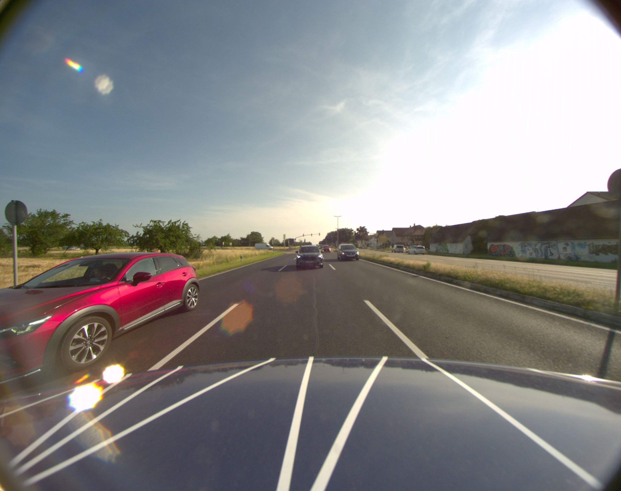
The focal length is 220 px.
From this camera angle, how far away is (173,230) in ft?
95.4

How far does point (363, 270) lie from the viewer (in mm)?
13566

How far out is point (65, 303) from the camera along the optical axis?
3048 mm

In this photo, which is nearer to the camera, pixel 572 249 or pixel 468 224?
pixel 572 249

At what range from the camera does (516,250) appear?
31.0 m

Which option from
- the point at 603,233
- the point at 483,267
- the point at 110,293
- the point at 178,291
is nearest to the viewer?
the point at 110,293

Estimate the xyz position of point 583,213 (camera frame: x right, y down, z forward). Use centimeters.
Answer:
(3129, -399, 2513)

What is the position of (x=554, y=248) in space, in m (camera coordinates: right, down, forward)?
(29.21, 0.11, 26.20)

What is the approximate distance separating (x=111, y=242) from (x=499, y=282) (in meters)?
42.2

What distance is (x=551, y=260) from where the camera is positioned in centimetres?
2306

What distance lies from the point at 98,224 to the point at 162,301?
125 feet

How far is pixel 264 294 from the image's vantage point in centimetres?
771

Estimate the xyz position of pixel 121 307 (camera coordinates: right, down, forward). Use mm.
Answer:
(-3053, 962, 3497)

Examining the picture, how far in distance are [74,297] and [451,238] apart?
2134 inches

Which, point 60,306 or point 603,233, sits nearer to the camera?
point 60,306

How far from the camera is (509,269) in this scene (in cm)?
1467

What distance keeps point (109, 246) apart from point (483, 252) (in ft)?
211

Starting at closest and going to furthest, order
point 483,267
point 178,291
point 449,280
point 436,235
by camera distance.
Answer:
point 178,291, point 449,280, point 483,267, point 436,235

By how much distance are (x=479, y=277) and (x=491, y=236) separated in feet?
121

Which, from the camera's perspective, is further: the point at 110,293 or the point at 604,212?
the point at 604,212

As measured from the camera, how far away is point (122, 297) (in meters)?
3.58

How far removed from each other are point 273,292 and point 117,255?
1495 inches

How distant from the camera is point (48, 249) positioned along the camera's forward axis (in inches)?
1459
